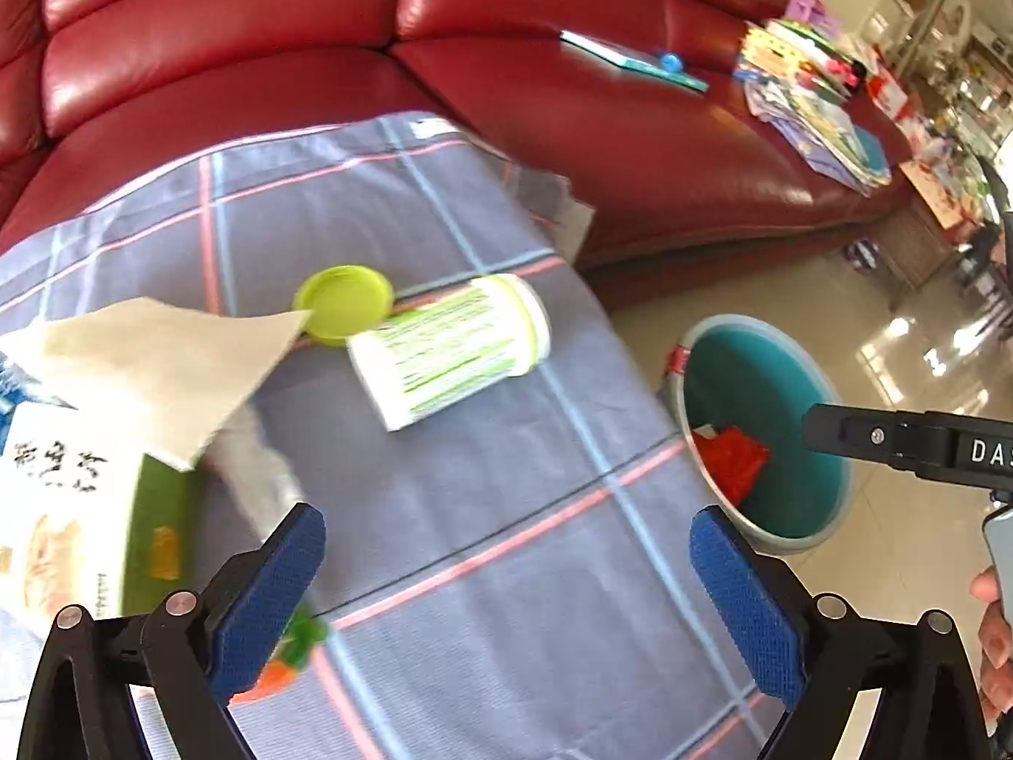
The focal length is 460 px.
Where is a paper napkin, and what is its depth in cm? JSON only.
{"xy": [149, 357], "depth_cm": 16.6}
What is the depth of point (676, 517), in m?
0.23
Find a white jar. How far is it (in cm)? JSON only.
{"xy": [451, 350], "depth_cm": 20.3}
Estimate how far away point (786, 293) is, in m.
1.17
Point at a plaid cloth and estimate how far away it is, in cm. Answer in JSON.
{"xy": [488, 571], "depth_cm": 20.2}
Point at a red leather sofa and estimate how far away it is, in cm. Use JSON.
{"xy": [223, 54], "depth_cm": 50.8}
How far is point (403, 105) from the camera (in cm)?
53.0
